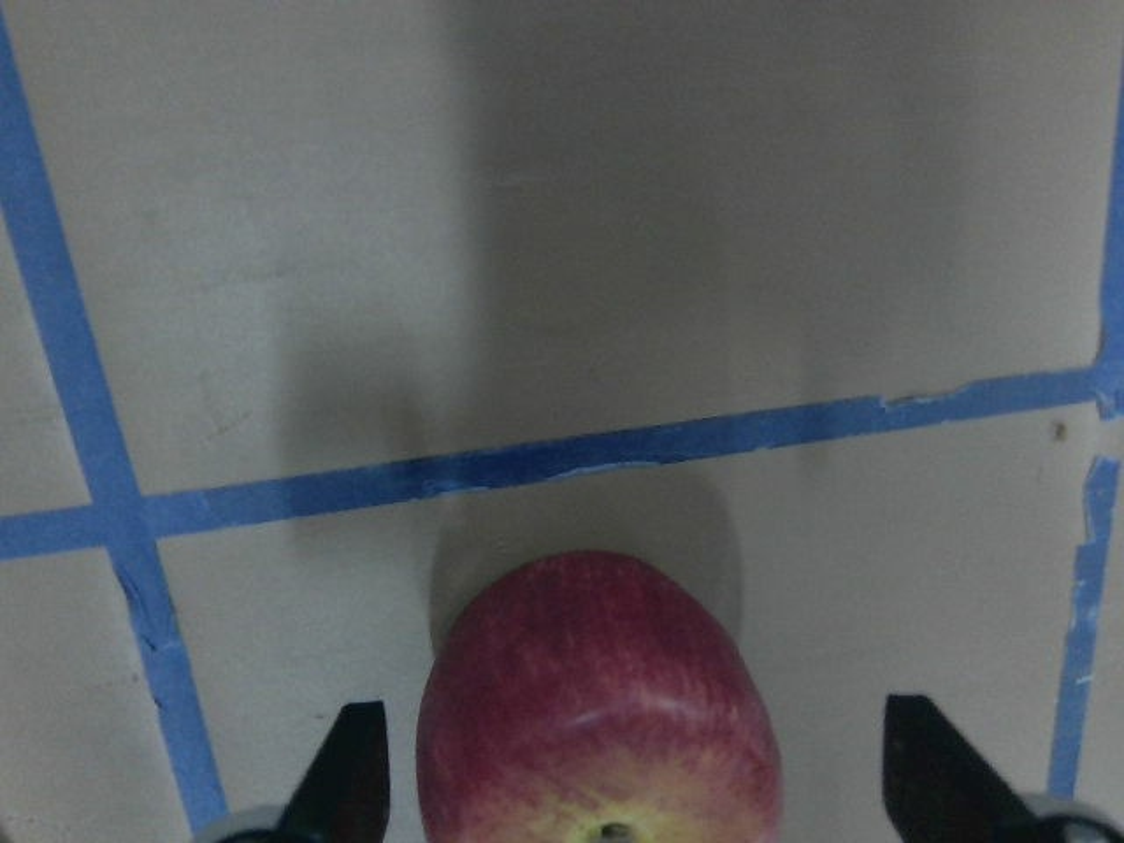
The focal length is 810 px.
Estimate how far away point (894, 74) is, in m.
0.174
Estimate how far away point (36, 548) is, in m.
0.175
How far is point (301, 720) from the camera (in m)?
0.198
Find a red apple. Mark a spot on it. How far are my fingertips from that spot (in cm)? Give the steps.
Where the fingertips would meet: at (630, 716), depth ≈ 16.0 cm
Red apple: at (594, 710), depth ≈ 14.4 cm
Forward = object depth - fingertip depth = 14.4 - 16.0 = -1.6 cm
Right of the fingertips ≈ -0.8 cm
Down from the fingertips ≈ -0.7 cm
Straight-line distance = sqrt(forward^2 + right^2 + down^2) = sqrt((-1.6)^2 + (-0.8)^2 + (-0.7)^2) = 1.9 cm
